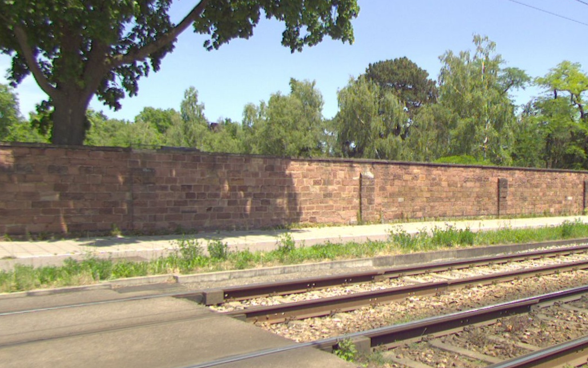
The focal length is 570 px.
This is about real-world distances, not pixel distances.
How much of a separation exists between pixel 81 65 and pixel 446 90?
3732 centimetres

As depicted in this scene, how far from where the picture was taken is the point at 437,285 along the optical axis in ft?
27.1

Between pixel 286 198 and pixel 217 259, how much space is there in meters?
6.98

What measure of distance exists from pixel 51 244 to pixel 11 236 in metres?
1.07

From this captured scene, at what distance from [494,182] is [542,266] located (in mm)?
11446

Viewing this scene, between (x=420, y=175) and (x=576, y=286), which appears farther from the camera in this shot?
(x=420, y=175)

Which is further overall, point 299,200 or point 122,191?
point 299,200

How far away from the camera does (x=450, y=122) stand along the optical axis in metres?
46.7

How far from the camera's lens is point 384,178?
1870 centimetres

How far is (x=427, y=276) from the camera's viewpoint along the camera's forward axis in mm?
9974

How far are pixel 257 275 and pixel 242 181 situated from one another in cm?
686

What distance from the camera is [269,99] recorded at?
79598 mm

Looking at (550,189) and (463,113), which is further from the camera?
(463,113)

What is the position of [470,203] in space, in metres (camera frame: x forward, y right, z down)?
(21.15, 6.76, 0.72)

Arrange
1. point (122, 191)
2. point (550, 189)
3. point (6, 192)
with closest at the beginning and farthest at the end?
point (6, 192) → point (122, 191) → point (550, 189)

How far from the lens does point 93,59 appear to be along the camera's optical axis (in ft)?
46.8

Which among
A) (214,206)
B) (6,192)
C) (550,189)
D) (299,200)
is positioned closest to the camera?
(6,192)

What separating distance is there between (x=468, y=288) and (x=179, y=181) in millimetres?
8573

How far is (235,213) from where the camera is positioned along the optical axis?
15.6 m

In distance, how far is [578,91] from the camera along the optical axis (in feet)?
162

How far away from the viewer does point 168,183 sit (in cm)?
1459

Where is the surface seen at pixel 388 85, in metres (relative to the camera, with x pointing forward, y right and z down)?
(65.67, 11.12, -11.05)

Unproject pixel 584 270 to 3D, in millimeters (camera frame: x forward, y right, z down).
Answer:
(10177, 5497, 1575)
